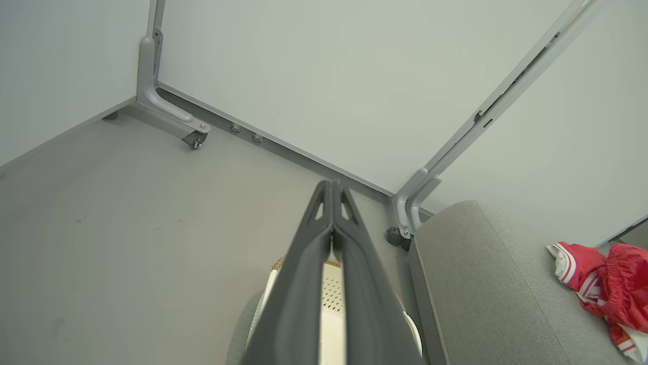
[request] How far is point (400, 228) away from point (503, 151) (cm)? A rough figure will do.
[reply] 45
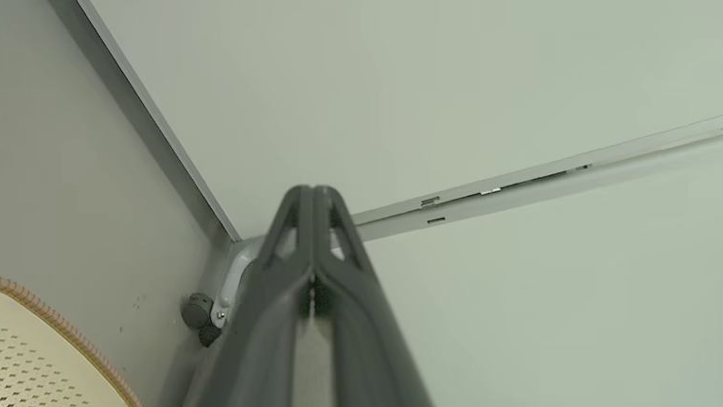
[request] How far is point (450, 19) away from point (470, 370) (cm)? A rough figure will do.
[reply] 90
